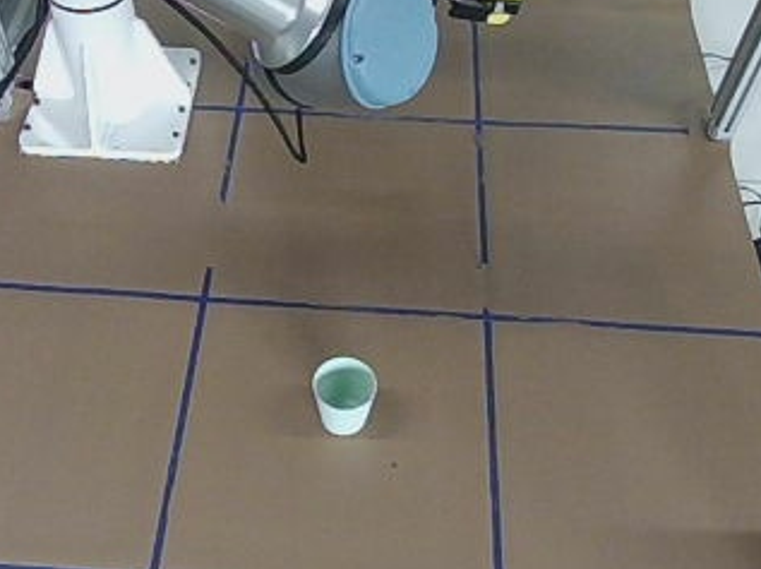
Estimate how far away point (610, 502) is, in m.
1.082
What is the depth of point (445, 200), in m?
1.364
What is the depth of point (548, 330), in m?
1.229
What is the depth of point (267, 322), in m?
1.227
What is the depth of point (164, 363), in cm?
119.7
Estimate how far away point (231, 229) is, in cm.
133.9
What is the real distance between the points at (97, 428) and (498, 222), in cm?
66.2
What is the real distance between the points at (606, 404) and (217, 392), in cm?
51.1
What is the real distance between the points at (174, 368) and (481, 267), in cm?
46.7
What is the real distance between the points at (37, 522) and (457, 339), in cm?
59.2
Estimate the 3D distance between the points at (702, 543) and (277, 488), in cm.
51.0
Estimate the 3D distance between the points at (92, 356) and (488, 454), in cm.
54.0
